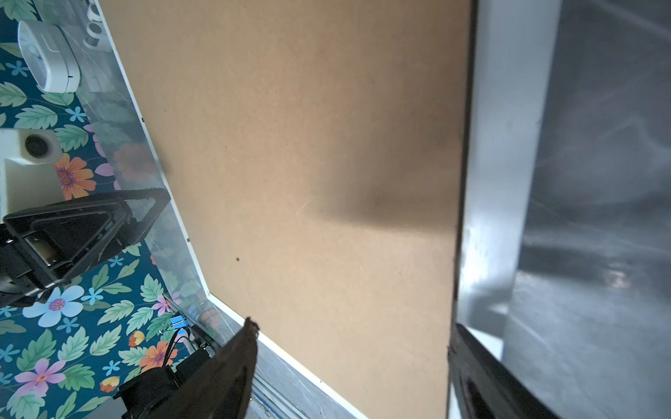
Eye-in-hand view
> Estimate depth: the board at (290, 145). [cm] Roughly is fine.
14 centimeters
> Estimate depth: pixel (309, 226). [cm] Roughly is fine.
15 centimeters
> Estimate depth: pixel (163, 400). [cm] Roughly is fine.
41 centimeters
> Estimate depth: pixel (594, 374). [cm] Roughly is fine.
10 centimeters
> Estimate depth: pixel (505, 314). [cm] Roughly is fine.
11 centimeters
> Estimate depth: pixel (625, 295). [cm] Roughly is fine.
9 centimeters
